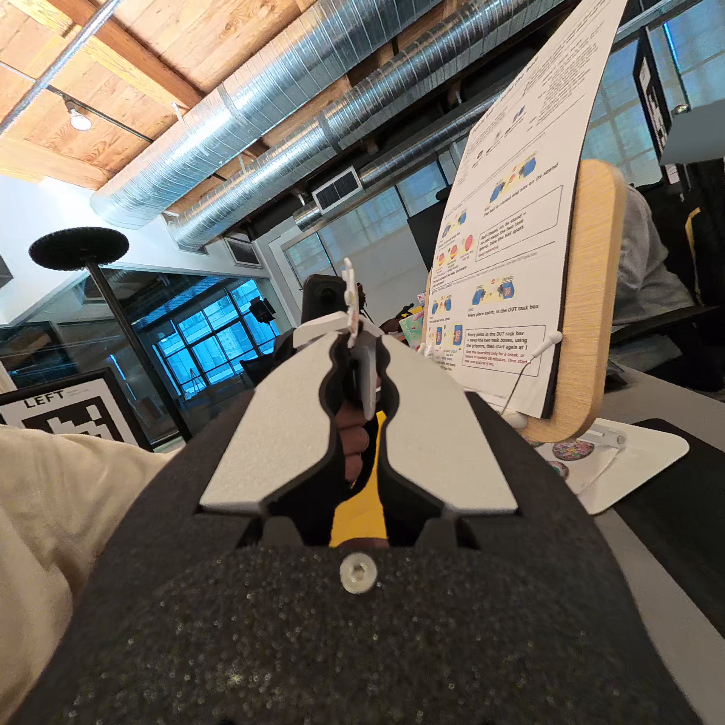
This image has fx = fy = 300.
**What is the distance between the camera and the point at [84, 208]? Roughly is fine.**
I'd estimate 2.7 meters.

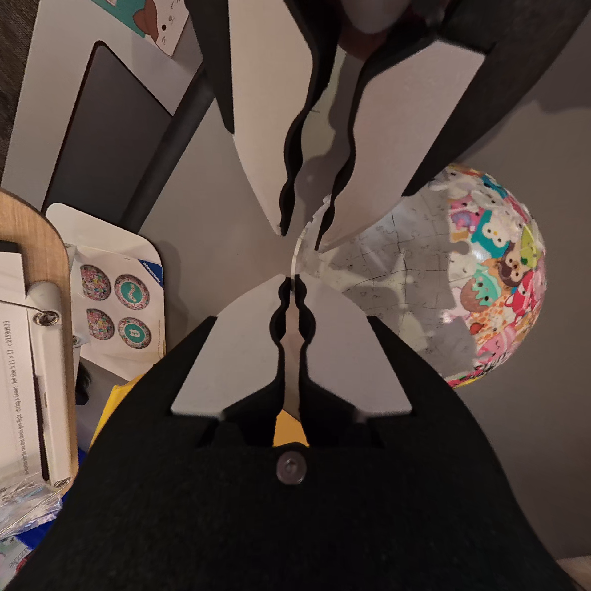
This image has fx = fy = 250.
**What is the distance between the camera and the point at [589, 567]? Roughly is fine.**
I'd estimate 0.3 meters.

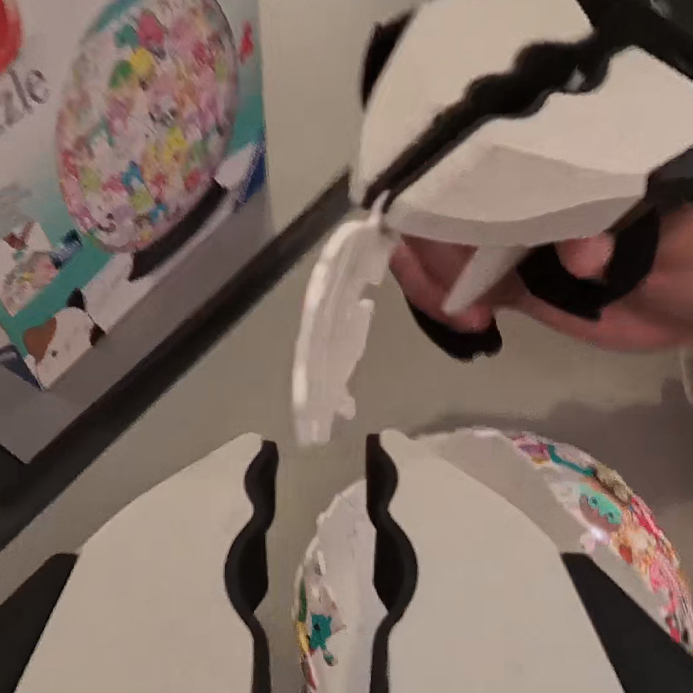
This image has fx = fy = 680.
**What is the distance between the camera and the point at [273, 272]? Roughly is fine.**
I'd estimate 0.4 meters.

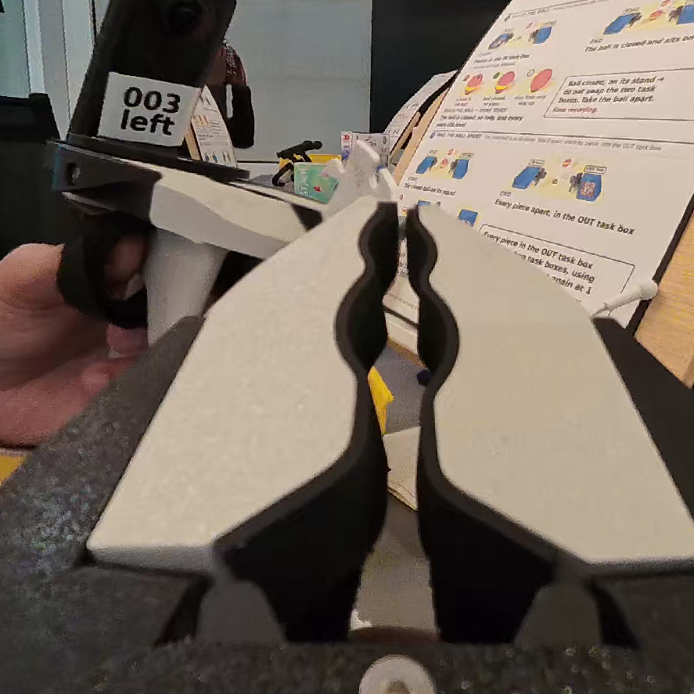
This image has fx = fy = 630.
**What is the distance between the camera and the point at [118, 165]? Roughly is fine.**
I'd estimate 0.2 meters.

